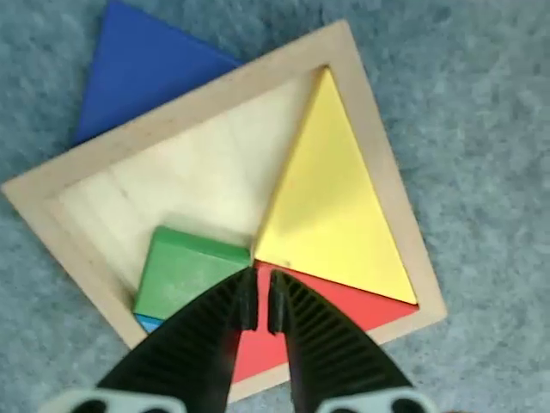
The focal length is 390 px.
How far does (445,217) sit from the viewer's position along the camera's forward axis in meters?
0.149

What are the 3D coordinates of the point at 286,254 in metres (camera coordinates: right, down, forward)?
(0.001, 0.017, 0.142)

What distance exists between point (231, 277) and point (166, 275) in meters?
0.037

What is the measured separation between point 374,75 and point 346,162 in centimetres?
3.1

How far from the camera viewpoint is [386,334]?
157 millimetres

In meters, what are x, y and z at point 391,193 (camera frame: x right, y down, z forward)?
(0.037, -0.005, 0.136)

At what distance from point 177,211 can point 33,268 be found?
0.204 feet

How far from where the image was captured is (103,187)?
0.442 feet

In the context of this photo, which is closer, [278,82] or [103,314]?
[278,82]

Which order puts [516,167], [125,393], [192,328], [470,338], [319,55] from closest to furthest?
1. [125,393]
2. [192,328]
3. [319,55]
4. [516,167]
5. [470,338]

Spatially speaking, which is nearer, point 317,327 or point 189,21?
point 317,327

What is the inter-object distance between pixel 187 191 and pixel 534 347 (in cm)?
16.5

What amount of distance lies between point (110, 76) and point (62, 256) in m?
0.067

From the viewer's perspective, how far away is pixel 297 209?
136mm

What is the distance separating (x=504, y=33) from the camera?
5.05 inches

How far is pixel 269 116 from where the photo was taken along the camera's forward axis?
129mm

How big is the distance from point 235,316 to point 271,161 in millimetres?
55

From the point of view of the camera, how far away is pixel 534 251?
156mm

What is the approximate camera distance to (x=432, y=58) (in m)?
0.130

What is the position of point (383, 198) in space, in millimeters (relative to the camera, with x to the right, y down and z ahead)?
(35, -3, 137)

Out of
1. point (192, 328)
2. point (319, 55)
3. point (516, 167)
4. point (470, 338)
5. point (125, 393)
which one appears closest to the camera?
point (125, 393)

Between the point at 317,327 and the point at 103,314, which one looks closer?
the point at 317,327

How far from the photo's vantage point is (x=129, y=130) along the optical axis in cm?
12.5
